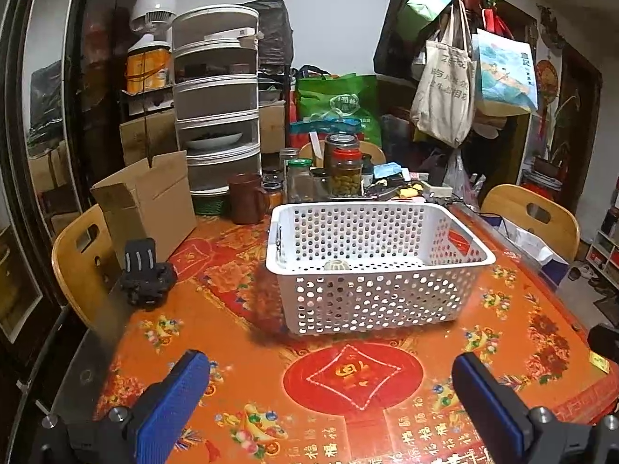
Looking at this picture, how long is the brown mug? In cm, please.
12.8

